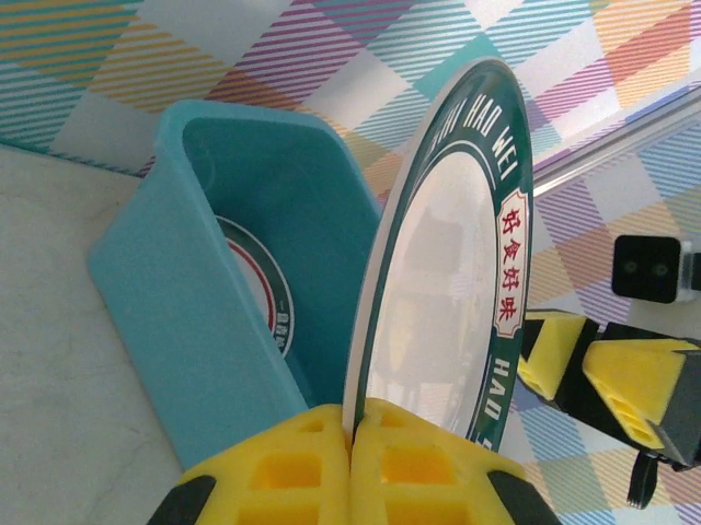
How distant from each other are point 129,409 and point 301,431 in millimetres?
341

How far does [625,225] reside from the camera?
715mm

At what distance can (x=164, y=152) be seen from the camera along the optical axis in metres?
0.262

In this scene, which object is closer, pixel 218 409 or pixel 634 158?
pixel 218 409

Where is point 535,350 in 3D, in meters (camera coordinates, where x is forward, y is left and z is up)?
(0.252, -0.112, -0.051)

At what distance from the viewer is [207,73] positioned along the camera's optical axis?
380 mm

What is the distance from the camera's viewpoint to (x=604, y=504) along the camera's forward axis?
700 millimetres

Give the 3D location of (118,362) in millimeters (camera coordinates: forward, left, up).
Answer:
(365, 193, -85)

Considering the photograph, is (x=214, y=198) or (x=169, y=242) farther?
(x=214, y=198)

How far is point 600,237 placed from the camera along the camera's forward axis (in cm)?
73.7

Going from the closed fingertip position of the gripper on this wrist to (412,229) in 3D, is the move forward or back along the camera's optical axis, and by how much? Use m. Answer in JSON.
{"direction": "forward", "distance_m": 0.049}

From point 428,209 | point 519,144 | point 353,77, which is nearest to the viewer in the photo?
point 428,209

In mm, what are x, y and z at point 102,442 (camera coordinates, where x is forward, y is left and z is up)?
(332, 188, -139)

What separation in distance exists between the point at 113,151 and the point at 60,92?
0.279ft

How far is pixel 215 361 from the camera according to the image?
0.948ft

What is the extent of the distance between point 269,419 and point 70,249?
247mm

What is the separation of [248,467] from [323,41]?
39.1 centimetres

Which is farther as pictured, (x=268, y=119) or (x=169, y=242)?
(x=268, y=119)

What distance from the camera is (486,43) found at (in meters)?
0.439

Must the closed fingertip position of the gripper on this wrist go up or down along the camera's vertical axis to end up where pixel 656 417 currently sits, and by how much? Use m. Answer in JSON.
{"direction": "down", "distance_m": 0.033}

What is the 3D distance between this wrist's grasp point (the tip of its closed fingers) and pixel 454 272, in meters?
0.105

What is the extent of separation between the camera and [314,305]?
0.494 meters

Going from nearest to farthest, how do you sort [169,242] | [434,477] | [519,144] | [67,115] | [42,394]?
[434,477] < [519,144] < [169,242] < [42,394] < [67,115]

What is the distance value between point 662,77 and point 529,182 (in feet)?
1.890

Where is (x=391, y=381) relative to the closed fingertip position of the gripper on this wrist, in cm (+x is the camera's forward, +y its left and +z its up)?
(5.2, -1.5, -0.4)

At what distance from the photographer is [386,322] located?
13.6cm

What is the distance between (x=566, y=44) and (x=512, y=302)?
40.2 cm
